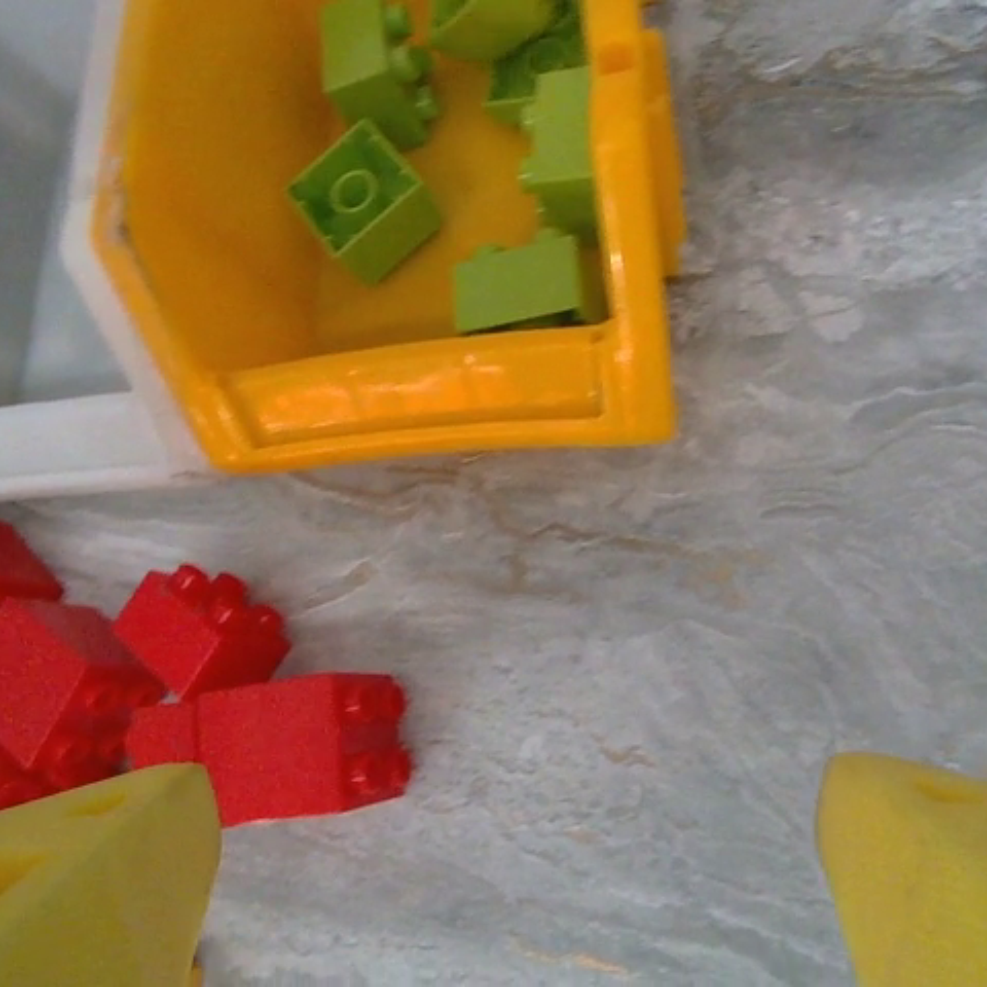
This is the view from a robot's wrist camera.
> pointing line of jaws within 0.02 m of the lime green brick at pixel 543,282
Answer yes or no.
No.
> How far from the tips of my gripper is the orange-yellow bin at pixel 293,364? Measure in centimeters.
13.0 cm.
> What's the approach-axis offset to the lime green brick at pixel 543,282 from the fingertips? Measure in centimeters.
12.2 cm.
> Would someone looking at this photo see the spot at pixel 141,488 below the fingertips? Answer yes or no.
No.
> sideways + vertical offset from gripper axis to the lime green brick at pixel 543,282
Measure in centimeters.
Right 0.8 cm, up 3.6 cm.
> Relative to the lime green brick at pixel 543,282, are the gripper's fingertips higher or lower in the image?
Lower.
